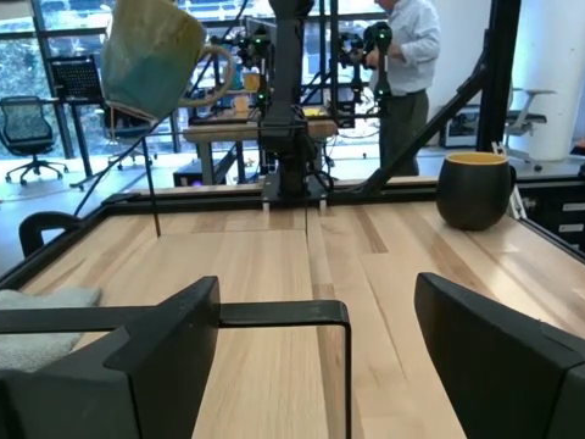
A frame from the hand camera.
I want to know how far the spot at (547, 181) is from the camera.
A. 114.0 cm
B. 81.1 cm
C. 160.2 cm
B
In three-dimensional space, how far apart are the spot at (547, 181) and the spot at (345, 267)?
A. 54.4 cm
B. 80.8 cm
A
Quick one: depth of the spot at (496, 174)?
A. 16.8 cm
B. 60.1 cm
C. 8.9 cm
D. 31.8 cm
B
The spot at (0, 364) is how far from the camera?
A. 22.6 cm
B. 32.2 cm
B
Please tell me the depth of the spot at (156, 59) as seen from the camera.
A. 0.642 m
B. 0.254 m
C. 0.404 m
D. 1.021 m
C
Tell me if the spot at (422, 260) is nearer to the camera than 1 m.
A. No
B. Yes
B
